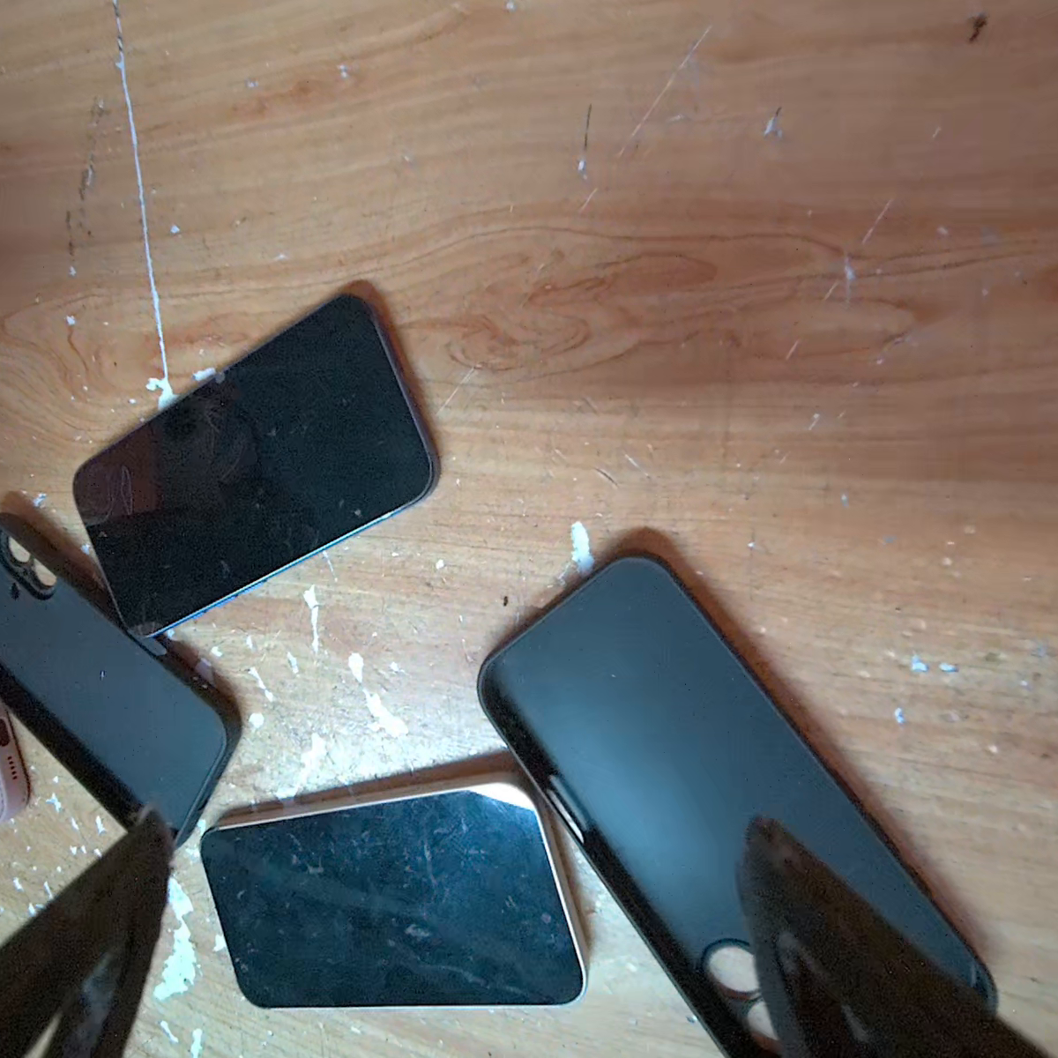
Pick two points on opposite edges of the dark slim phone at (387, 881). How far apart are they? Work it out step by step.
True size ≈ 7.4 cm
Edge pixels: (374, 793), (406, 1006)
Apparent size = √((406 - 374)² + (1006 - 793)²) = 215 px
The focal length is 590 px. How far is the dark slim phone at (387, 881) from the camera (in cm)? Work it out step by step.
Distance = focal length × true size / apparent size = 590 × 7.4 / 215 = 20.3 cm
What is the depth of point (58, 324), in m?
0.251
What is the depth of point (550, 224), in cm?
18.3
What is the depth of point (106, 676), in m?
0.254
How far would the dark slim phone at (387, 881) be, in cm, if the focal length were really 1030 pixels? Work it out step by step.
Distance = focal length × true size / apparent size = 1030 × 7.4 / 215 = 35.5 cm
